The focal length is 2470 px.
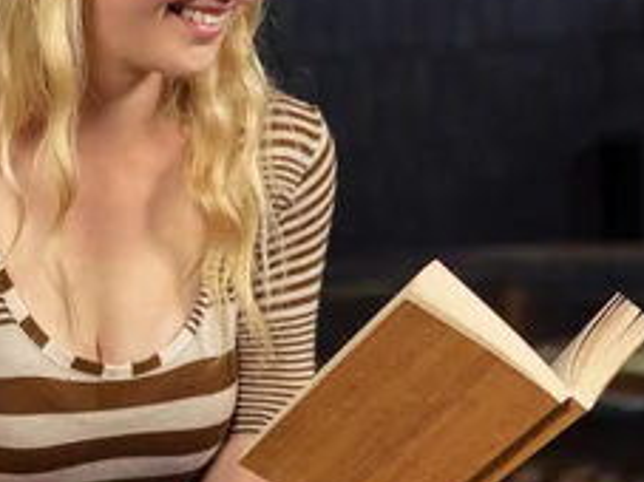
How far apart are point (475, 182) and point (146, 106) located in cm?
379

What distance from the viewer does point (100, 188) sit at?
83.4 inches

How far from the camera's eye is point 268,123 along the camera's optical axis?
2.20 metres

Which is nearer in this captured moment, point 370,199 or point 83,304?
point 83,304

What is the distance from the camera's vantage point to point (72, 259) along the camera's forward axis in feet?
6.82

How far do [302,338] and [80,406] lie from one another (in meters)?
0.24

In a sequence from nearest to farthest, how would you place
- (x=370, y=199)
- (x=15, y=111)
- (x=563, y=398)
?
(x=563, y=398) → (x=15, y=111) → (x=370, y=199)

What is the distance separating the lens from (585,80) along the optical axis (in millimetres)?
6011

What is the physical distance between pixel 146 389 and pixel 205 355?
7cm

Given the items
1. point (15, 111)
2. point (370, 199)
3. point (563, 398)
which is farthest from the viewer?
point (370, 199)

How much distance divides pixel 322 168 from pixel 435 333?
0.62m

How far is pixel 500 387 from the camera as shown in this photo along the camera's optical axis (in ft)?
5.37

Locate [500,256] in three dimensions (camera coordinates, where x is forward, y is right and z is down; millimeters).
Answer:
(3676, 266, 23)

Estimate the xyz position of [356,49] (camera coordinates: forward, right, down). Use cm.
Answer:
(568, 8, -44)

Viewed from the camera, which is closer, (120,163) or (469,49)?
(120,163)

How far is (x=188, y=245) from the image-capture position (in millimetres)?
2142

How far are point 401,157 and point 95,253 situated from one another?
12.2ft

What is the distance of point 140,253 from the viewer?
6.95 ft

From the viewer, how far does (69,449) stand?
2.06m

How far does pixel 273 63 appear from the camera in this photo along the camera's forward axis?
5.52 m

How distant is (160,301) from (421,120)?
3.72m

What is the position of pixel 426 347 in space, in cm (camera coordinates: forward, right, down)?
(164, 7, 7)

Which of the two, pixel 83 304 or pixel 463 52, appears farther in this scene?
pixel 463 52
